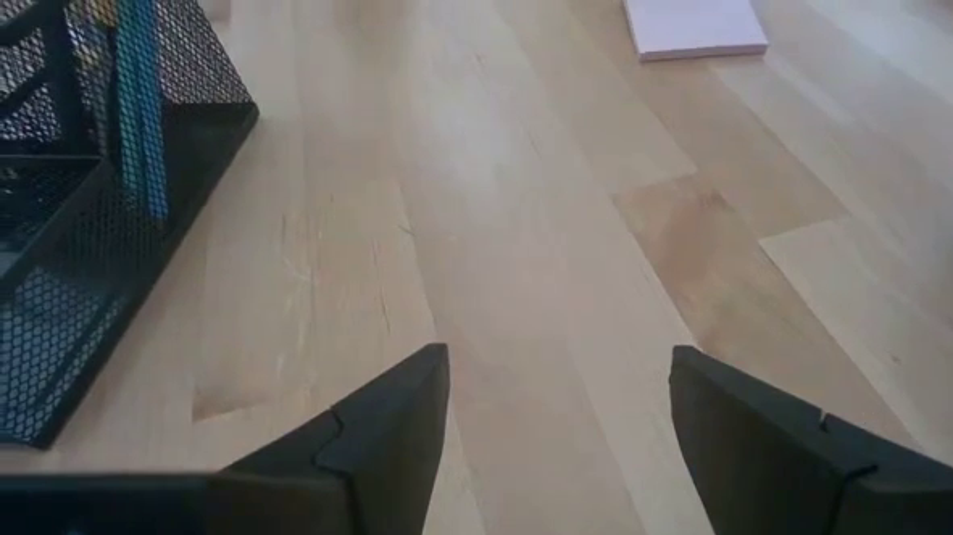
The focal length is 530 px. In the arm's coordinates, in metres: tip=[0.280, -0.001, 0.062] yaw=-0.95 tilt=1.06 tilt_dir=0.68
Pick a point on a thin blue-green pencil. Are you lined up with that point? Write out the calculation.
Thin blue-green pencil: at (137, 105)
Going straight down, the gripper lands at: (573, 497)
Offset right in the image ≈ -0.173 m
Offset up in the image ≈ 0.145 m
Image right, in the arm's axes = (cos(yaw), sin(yaw)) = (cos(-0.95), sin(-0.95)) = (0.582, -0.813)
Image up, in the arm's axes = (-sin(yaw), cos(yaw)) = (0.813, 0.582)
Move = offset right × image right + offset up × image up = -0.173 × (0.582, -0.813) + 0.145 × (0.813, 0.582) = (0.017, 0.225) m
New position = tip + move = (0.280, -0.001) + (0.017, 0.225) = (0.297, 0.224) m
Distance to move = √(0.017² + 0.225²) = 0.226 m
Lined up (within 0.02 m)? 0.226 ≥ 0.02, so no
